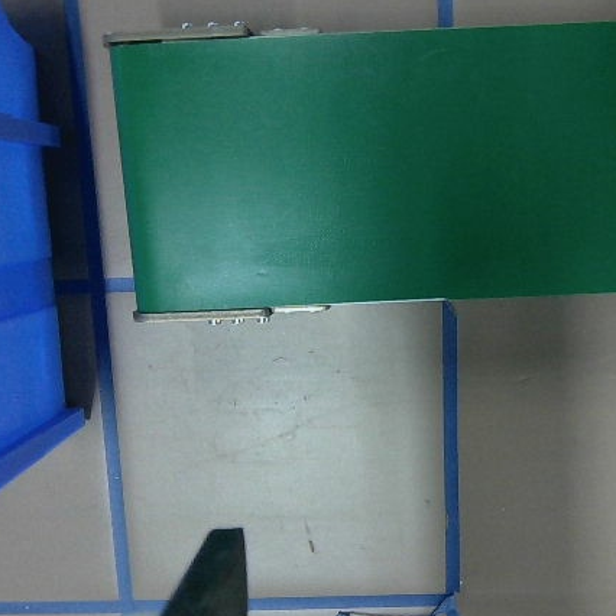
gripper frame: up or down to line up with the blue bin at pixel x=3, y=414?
The gripper should go down.
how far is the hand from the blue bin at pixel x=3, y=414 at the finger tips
My estimate: 336 millimeters.
